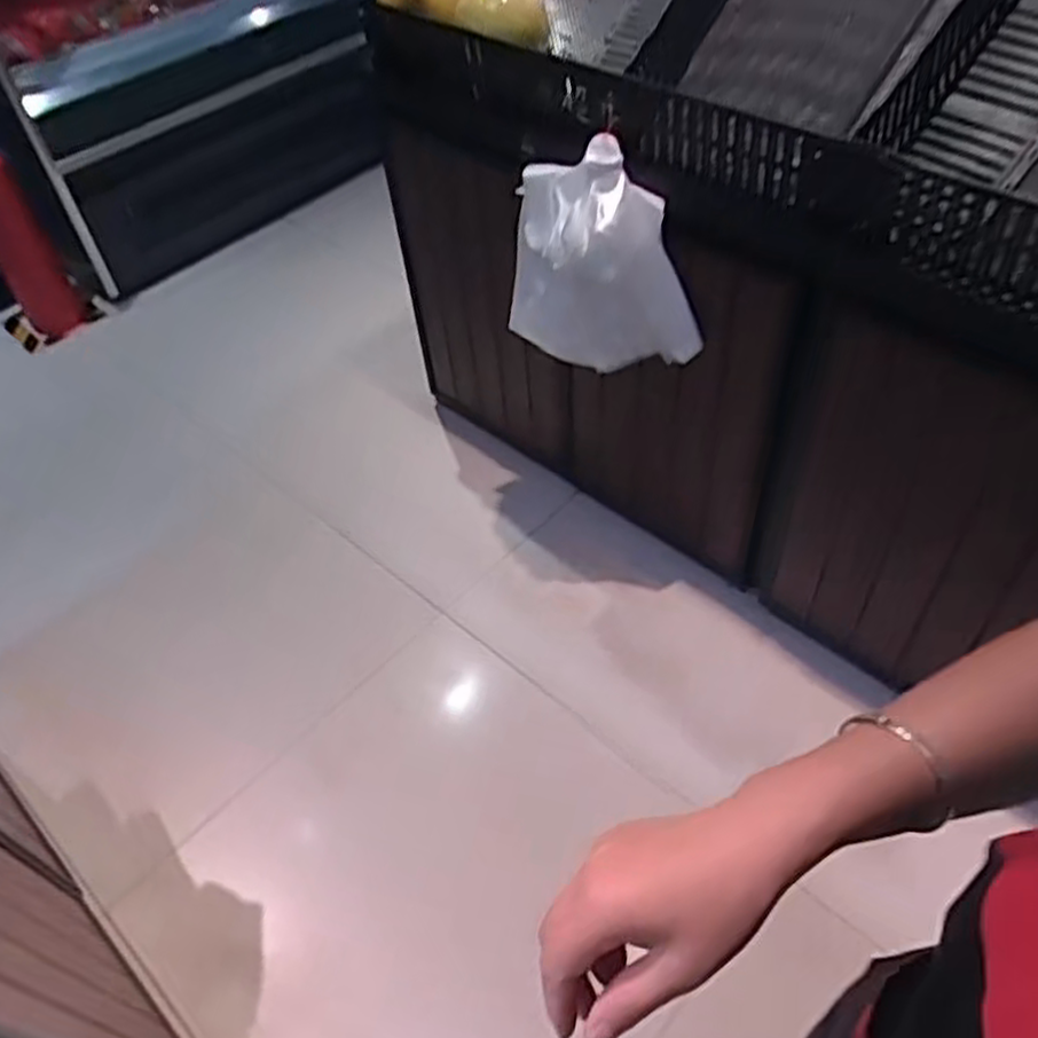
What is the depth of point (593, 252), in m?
1.258
